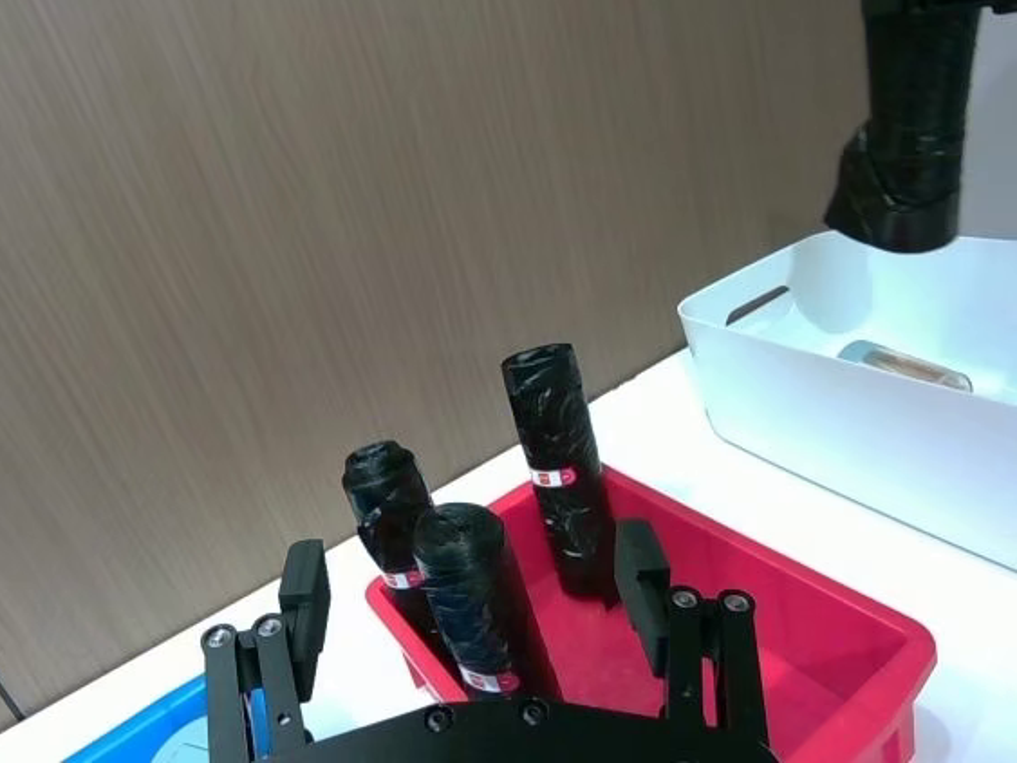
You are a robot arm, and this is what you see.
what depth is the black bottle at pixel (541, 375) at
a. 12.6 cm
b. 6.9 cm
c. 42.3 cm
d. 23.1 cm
c
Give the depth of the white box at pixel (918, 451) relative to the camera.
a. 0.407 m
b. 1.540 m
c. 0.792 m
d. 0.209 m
a
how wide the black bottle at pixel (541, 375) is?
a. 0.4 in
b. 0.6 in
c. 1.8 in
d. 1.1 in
c
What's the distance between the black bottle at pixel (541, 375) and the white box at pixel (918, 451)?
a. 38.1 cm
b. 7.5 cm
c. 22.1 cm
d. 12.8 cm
c
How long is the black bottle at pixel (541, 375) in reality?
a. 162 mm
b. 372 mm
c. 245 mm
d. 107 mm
a
